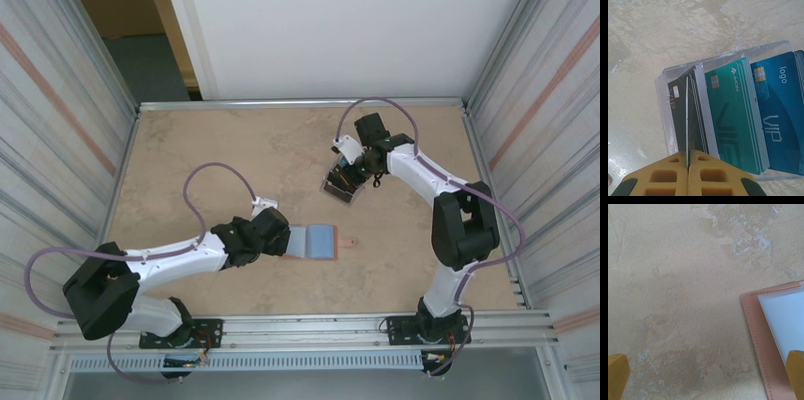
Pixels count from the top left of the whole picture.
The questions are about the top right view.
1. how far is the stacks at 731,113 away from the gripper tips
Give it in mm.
57
